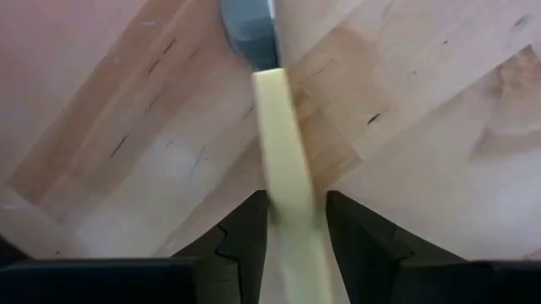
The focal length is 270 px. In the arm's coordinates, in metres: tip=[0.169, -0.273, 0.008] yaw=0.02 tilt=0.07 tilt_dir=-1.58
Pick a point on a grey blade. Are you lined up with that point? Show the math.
Grey blade: pixel (249, 30)
Going straight down, the gripper lands at: (298, 202)
Gap right in the picture ≈ -0.017 m
Gap up in the picture ≈ 0.062 m
Picture right, in the arm's axes = (cos(yaw), sin(yaw)) = (cos(0.02), sin(0.02)) = (1.000, 0.020)
Picture up, in the arm's axes = (-sin(yaw), cos(yaw)) = (-0.020, 1.000)
Move = gap right × picture right + gap up × picture up = -0.017 × (1.000, 0.020) + 0.062 × (-0.020, 1.000) = (-0.018, 0.062) m
Target = tip + move = (0.169, -0.273) + (-0.018, 0.062) = (0.151, -0.211) m
Length of the move = √((-0.018)² + 0.062²) = 0.065 m
Lined up (within 0.02 m)? 0.065 ≥ 0.02, so no
